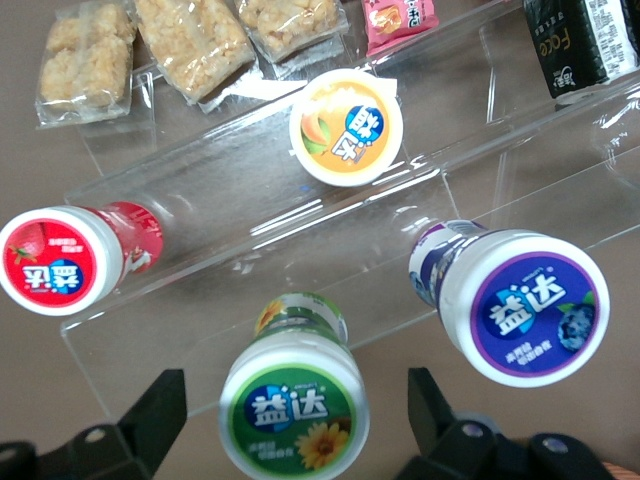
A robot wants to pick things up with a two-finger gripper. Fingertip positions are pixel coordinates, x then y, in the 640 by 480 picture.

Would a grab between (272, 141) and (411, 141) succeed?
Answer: Yes

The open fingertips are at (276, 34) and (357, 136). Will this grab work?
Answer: No

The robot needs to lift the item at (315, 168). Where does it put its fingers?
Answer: [[279, 103], [403, 169]]

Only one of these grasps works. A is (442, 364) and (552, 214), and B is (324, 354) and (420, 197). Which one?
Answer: A

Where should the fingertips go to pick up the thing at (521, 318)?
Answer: [[443, 364], [547, 212]]

